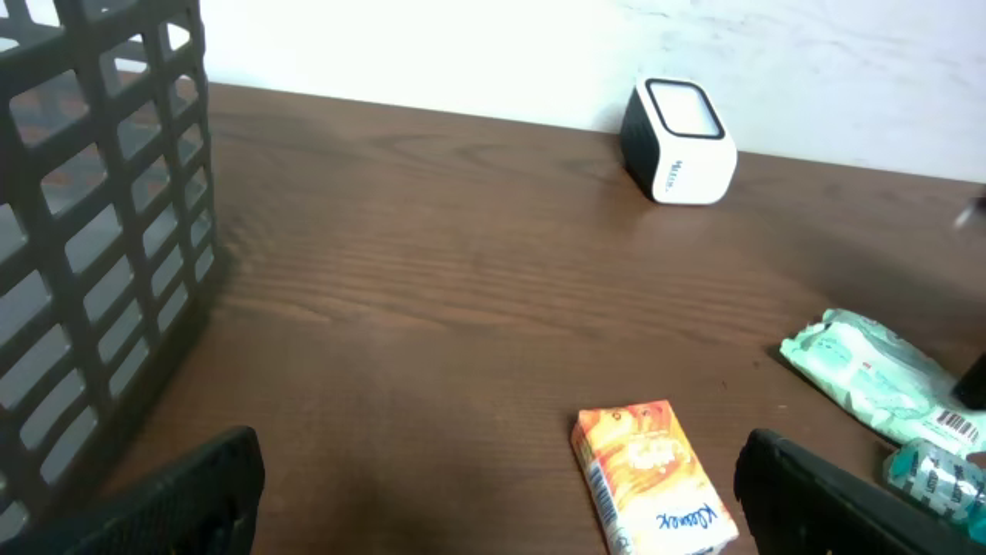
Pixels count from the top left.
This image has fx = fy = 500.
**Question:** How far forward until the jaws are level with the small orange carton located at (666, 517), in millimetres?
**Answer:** 85 millimetres

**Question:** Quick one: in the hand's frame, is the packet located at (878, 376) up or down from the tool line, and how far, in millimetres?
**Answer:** down 128 millimetres

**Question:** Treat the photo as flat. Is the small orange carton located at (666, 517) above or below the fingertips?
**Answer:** below

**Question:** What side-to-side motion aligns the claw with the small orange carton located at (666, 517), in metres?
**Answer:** right 0.078 metres

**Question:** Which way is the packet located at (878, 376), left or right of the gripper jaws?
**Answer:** right

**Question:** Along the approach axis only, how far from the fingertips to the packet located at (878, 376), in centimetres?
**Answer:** 19.2 centimetres

